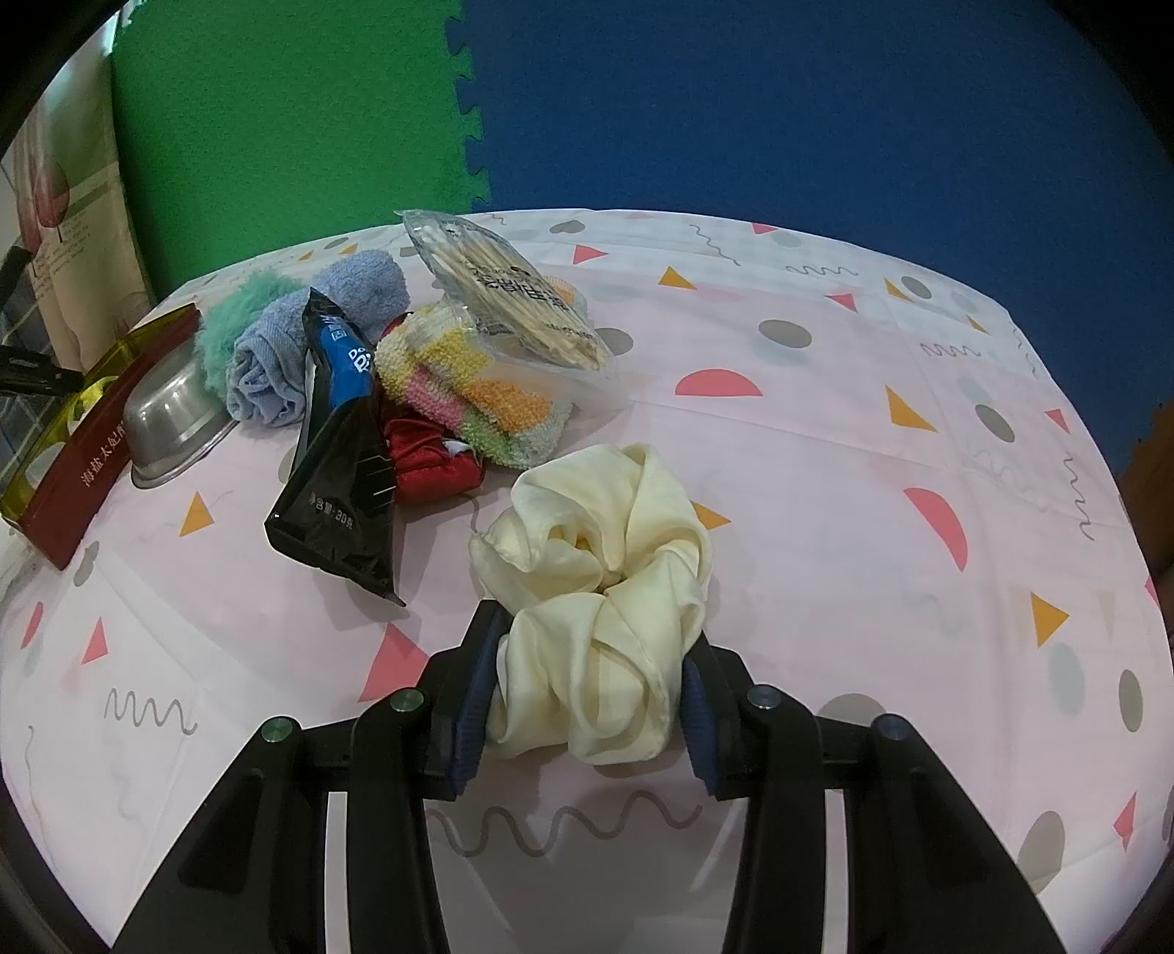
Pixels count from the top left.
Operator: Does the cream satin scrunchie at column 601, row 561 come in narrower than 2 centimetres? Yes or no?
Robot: no
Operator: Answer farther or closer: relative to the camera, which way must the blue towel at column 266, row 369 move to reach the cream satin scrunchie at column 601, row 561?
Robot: closer
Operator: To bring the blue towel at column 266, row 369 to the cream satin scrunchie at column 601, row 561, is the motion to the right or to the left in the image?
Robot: right
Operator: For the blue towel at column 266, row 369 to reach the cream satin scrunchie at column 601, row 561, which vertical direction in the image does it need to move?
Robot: down
